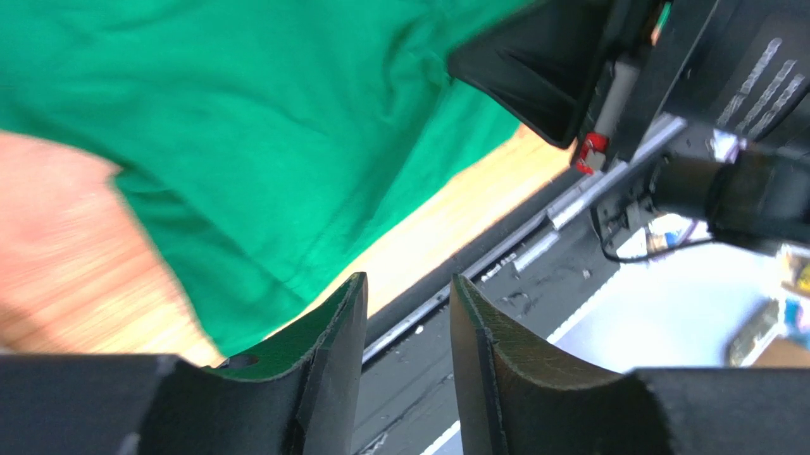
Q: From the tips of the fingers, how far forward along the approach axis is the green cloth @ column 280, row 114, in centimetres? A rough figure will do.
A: 12 cm.
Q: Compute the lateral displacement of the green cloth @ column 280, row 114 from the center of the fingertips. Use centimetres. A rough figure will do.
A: 8 cm to the left.
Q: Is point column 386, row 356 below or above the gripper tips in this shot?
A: Below.
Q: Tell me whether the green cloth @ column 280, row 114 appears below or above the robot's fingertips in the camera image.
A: Above.
